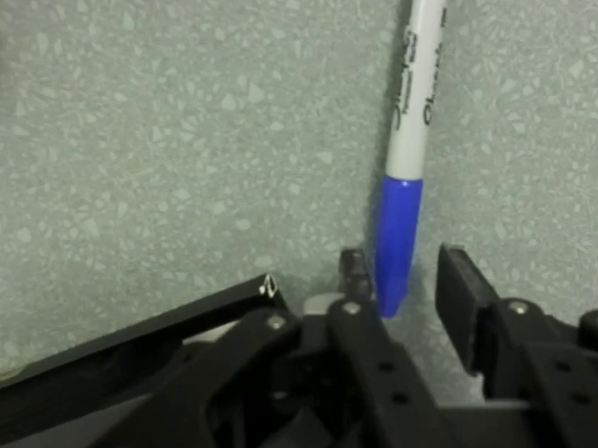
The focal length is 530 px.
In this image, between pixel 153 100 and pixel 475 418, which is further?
pixel 153 100

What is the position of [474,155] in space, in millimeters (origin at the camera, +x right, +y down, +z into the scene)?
(60, -24, 180)

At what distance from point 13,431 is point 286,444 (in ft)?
0.395

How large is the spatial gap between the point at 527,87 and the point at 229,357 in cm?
13.0

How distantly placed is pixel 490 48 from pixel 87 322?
0.591 ft

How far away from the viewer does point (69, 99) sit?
0.579ft

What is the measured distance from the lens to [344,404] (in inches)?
4.16

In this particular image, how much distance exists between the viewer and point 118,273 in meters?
0.203

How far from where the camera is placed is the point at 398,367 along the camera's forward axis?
0.097 metres

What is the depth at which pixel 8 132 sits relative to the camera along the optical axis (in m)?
0.182

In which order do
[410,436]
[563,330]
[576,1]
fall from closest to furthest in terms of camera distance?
[410,436], [563,330], [576,1]

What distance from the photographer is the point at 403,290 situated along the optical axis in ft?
0.604

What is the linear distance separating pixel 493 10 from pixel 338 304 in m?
0.105

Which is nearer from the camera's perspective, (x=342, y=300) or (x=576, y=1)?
(x=342, y=300)

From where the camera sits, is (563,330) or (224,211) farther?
(224,211)

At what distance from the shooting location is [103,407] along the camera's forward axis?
0.537 ft

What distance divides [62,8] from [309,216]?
10.5cm

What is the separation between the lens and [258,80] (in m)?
0.172

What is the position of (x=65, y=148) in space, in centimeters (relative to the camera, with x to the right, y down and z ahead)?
(-8.1, -2.6, 18.4)

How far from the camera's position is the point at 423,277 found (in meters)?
0.199

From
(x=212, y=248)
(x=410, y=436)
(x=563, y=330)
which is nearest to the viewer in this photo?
(x=410, y=436)

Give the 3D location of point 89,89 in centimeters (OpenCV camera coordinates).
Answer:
(-6.9, -4.5, 17.5)

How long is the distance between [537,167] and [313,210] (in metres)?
0.079
